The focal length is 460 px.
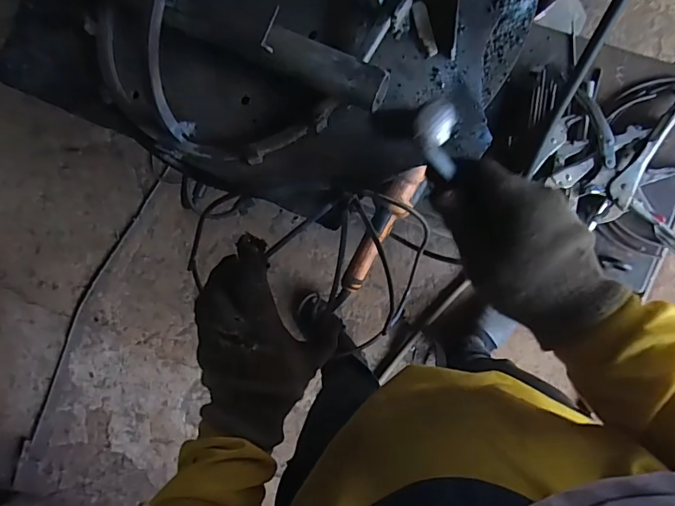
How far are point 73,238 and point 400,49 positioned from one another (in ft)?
4.011

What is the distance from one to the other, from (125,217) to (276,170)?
1039mm

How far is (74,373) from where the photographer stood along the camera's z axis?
1.304m

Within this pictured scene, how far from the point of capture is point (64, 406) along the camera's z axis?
1.311 m

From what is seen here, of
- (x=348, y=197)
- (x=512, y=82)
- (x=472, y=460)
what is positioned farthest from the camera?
(x=512, y=82)

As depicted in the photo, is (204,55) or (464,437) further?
(204,55)

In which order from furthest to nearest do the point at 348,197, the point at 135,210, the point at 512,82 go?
the point at 135,210, the point at 512,82, the point at 348,197

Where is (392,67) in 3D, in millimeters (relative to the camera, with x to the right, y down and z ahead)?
(45, -154, 379)

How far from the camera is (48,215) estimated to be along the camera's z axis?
4.244 feet

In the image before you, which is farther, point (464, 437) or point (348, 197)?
point (348, 197)

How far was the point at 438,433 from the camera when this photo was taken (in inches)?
10.98

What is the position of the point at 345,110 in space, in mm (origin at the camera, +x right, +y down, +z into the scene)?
(6, -119, 381)

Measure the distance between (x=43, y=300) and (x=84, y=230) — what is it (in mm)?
232

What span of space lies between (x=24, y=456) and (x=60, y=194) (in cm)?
75.7

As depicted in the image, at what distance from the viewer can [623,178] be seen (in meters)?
0.619

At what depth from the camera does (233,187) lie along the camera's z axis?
40.2 centimetres

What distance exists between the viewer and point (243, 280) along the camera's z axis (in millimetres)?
381

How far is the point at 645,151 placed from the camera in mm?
620

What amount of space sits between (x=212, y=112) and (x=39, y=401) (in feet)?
4.260

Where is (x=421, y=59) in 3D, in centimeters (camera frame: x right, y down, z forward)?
(6.9, -16.0, 38.0)

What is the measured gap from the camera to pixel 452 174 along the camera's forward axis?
0.310 metres

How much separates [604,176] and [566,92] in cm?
19.7
